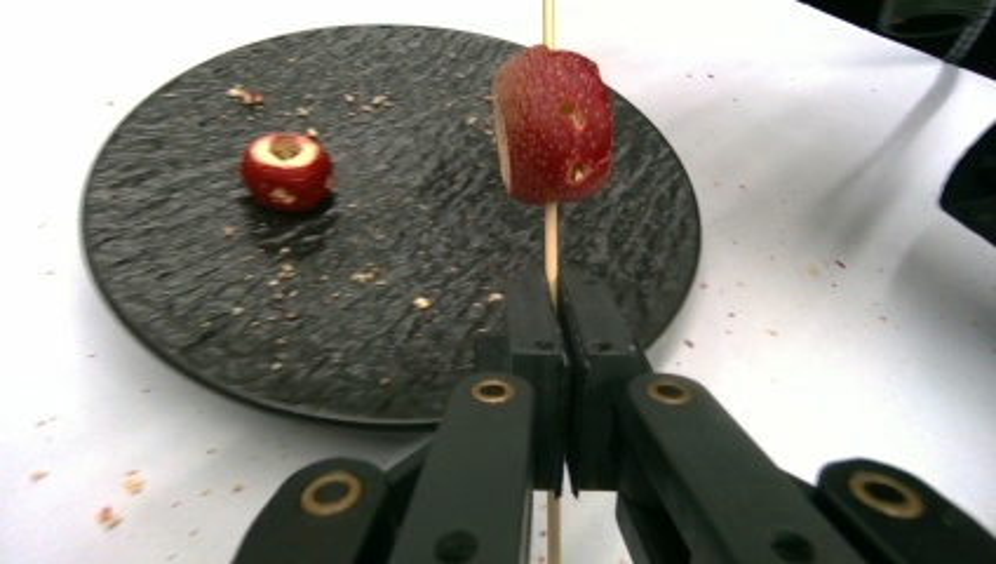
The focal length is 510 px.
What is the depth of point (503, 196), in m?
0.200
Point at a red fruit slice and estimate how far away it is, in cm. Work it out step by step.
Position in the image: (548, 88)
Edges: (553, 50), (553, 200)
Apparent span = 200 - 50 = 150 px
Real span ≈ 2.5 cm
Depth = focal length × real span / apparent span = 510 × 2.5 / 150 = 8.5 cm
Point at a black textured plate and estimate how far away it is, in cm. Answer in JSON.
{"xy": [264, 297], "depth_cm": 14.9}
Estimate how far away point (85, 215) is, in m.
0.149
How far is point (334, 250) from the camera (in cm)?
17.0
